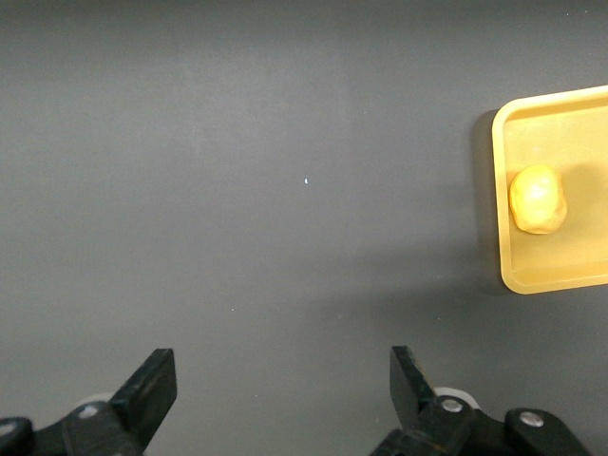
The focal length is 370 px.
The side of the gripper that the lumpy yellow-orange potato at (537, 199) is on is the right.
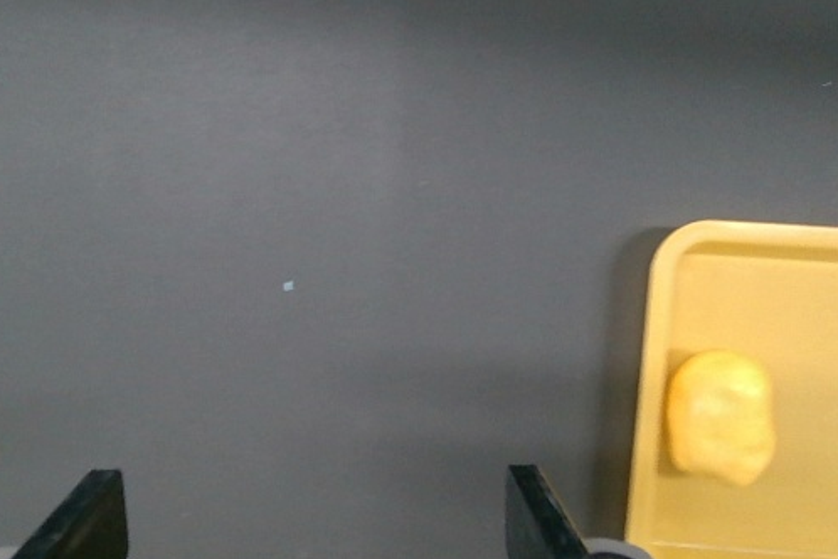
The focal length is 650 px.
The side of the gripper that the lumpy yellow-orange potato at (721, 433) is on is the right.
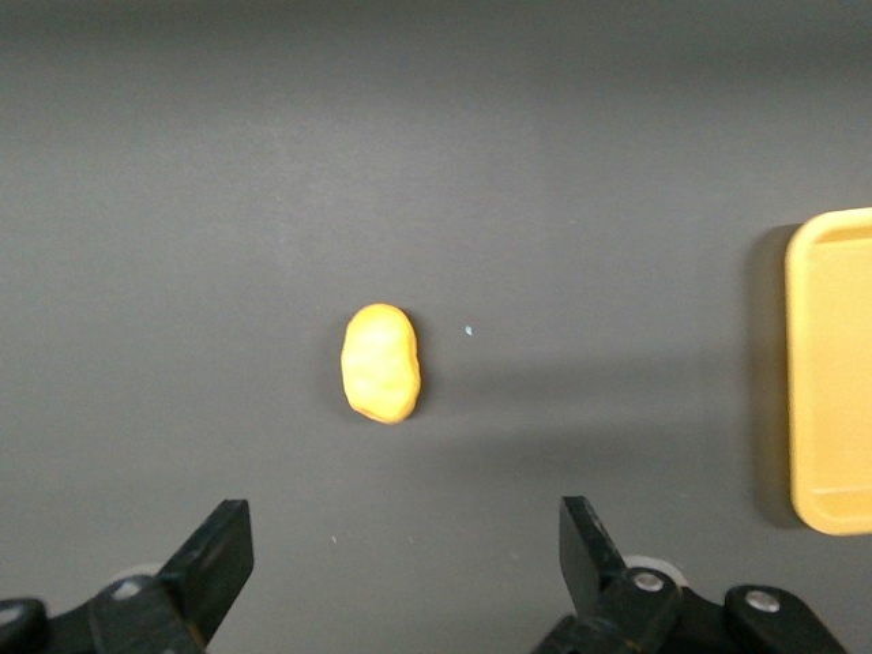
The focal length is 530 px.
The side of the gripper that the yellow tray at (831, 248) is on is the right.
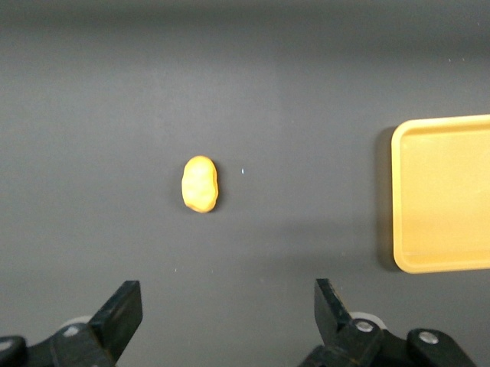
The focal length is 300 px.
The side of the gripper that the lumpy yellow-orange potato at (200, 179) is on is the left.
